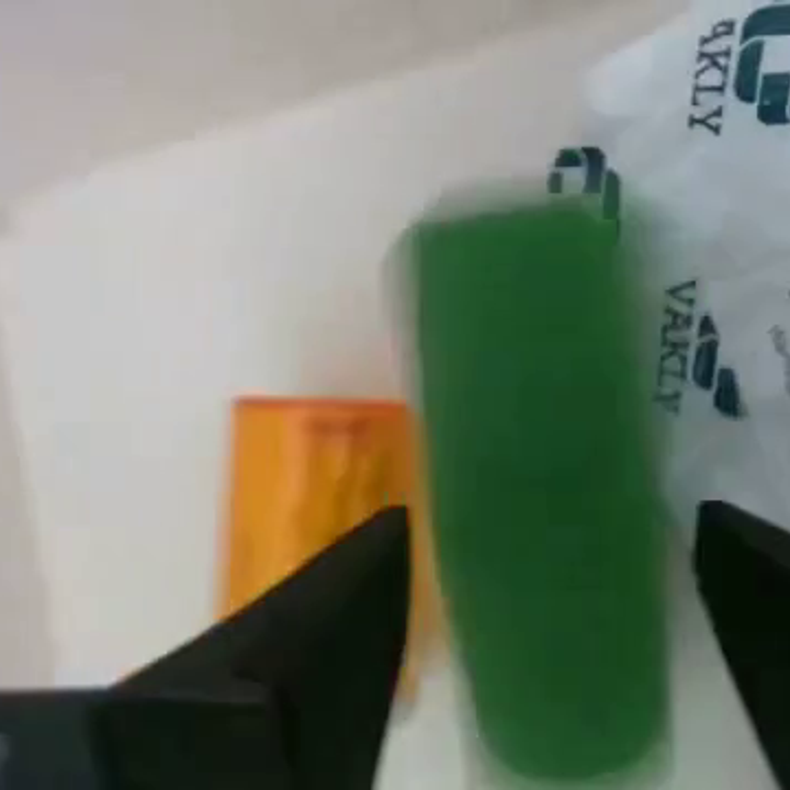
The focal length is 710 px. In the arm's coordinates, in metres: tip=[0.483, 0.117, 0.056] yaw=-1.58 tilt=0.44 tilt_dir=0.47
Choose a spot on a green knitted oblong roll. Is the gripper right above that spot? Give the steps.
Green knitted oblong roll: pixel (536, 429)
Going straight down, the gripper lands at: (552, 522)
Error right in the image ≈ -0.002 m
Error up in the image ≈ 0.015 m
Image right, in the arm's axes = (cos(yaw), sin(yaw)) = (cos(-1.58), sin(-1.58)) = (-0.009, -1.000)
Image up, in the arm's axes = (-sin(yaw), cos(yaw)) = (1.000, -0.009)
Move = error right · image right + error up · image up = -0.002 · (-0.009, -1.000) + 0.015 · (1.000, -0.009) = (0.015, 0.002) m
Goal = tip + move = (0.483, 0.117) + (0.015, 0.002) = (0.498, 0.119) m
Length of the move = √(0.015² + 0.002²) = 0.015 m
Lined up (within 0.02 m)? 0.015 < 0.02, so yes
